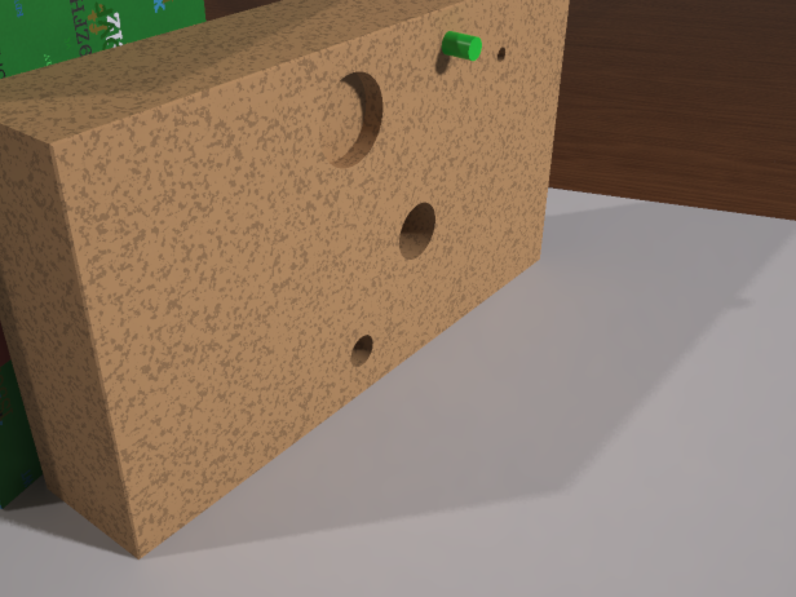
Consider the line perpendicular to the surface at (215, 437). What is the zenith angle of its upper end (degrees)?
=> approx. 90 degrees
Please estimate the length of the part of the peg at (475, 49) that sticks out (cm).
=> approx. 1 cm
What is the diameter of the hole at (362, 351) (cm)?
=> approx. 1 cm
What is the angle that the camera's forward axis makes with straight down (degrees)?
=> approx. 58 degrees
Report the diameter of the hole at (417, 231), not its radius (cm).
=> approx. 2 cm
